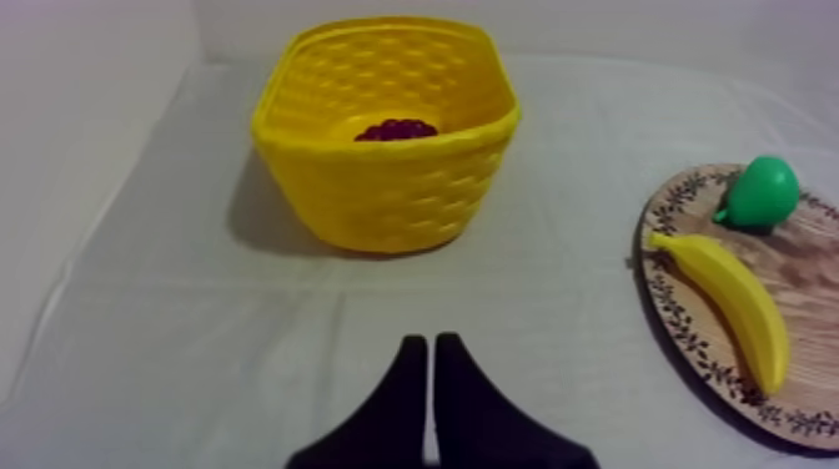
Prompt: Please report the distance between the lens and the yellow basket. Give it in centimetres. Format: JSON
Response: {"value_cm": 47.8}

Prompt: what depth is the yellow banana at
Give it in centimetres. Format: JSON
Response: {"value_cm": 28.6}

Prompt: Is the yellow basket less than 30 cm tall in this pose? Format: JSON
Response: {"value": true}

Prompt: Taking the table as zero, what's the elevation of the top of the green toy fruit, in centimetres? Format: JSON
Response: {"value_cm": 6.5}

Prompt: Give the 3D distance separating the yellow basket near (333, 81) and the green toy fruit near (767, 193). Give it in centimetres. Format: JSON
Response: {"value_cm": 44.3}

